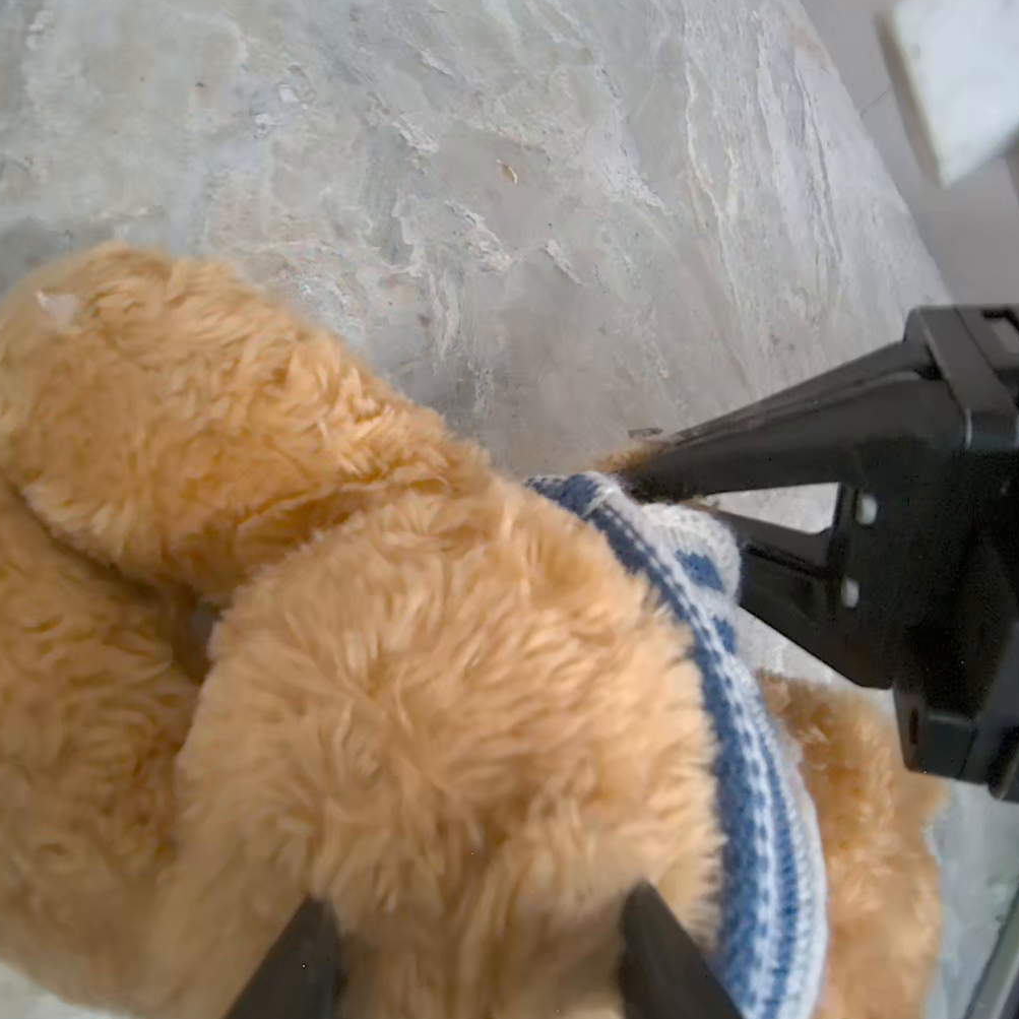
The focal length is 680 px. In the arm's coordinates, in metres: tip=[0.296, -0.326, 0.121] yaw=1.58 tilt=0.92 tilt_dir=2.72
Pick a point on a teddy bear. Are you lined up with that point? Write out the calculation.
Teddy bear: at (434, 670)
Spot straight below the gripper: (471, 923)
Gap right in the picture: about -0.011 m
Gap up in the picture: about 0.030 m
Picture right, in the arm's axes = (cos(yaw), sin(yaw)) = (cos(1.58), sin(1.58)) = (-0.009, 1.000)
Picture up, in the arm's axes = (-sin(yaw), cos(yaw)) = (-1.000, -0.009)
Move = gap right * picture right + gap up * picture up = -0.011 * (-0.009, 1.000) + 0.030 * (-1.000, -0.009) = (-0.030, -0.011) m
New position = tip + move = (0.296, -0.326) + (-0.030, -0.011) = (0.266, -0.337) m
Length of the move = sqrt((-0.030)^2 + (-0.011)^2) = 0.032 m
Lined up (within 0.02 m)? 0.032 >= 0.02, so no
